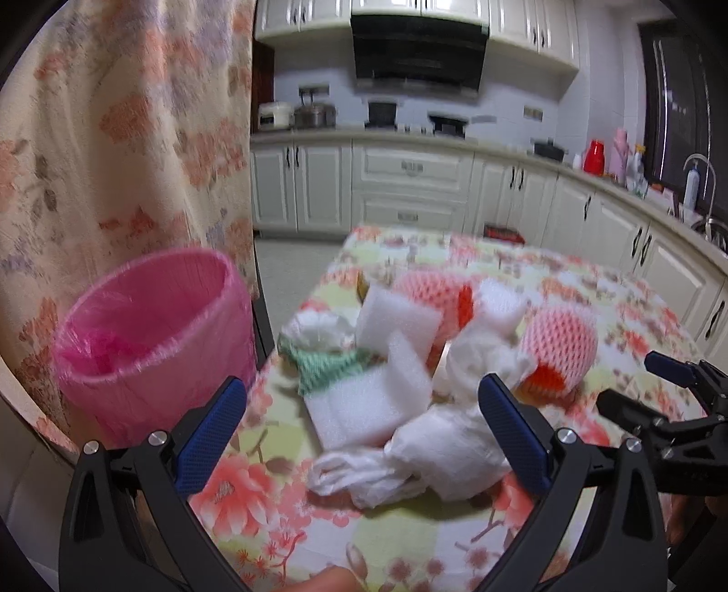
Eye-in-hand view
nearer item, the point at (351, 335) vs the crumpled white plastic bag @ (437, 451): the crumpled white plastic bag @ (437, 451)
sensor-to-floral tablecloth @ (410, 538) distance: 5.5 inches
the green-striped wrapper @ (326, 369) depth estimate: 8.8 inches
sensor-to-point at (435, 508) distance: 6.2 inches
